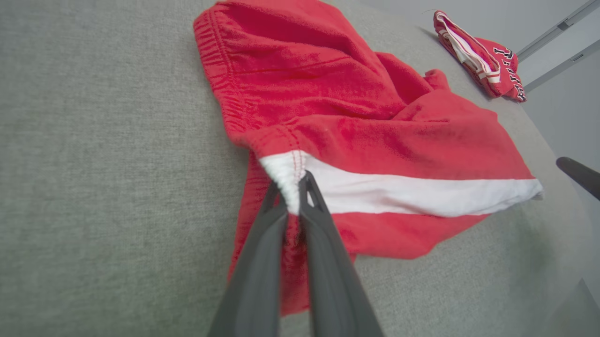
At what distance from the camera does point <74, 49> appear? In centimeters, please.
12.9

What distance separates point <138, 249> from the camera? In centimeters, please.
10.3

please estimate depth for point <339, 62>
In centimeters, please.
15.8

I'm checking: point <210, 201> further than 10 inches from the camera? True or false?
false

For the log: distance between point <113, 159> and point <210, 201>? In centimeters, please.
5.2

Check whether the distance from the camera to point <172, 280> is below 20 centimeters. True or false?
true

